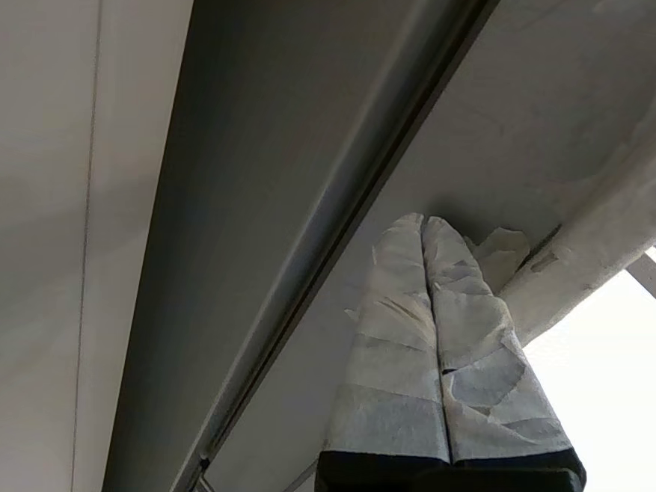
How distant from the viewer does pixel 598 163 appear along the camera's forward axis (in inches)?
6.02

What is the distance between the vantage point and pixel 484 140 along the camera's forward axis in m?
0.17

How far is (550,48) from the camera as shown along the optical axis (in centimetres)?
14.7

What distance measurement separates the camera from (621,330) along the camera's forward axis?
1.75 metres

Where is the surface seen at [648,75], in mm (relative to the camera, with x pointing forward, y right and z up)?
(136, 95, 51)

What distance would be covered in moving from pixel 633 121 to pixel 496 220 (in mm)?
55

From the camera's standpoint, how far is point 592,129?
15.0cm

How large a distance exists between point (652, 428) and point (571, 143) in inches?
70.32

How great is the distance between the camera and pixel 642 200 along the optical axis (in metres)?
0.14

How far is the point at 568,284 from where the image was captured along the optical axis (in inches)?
6.37

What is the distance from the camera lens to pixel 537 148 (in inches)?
6.34

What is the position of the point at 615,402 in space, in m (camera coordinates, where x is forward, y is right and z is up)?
(1.513, 0.962, -0.525)

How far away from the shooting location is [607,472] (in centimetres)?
134.5

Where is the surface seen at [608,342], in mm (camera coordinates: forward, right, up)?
(1691, 1044, -357)
